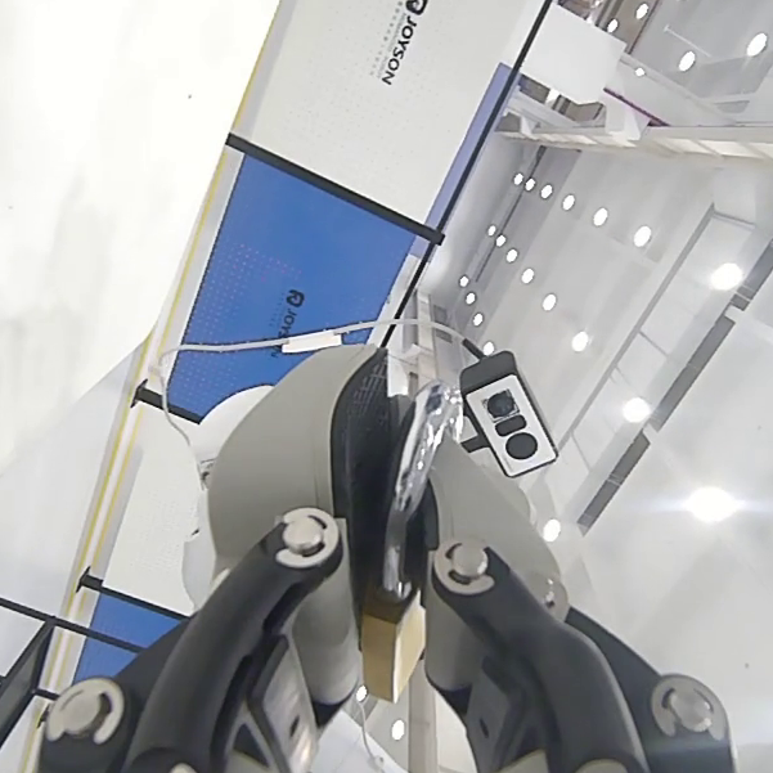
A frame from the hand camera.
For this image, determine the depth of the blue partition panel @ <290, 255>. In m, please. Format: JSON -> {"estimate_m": 2.917}
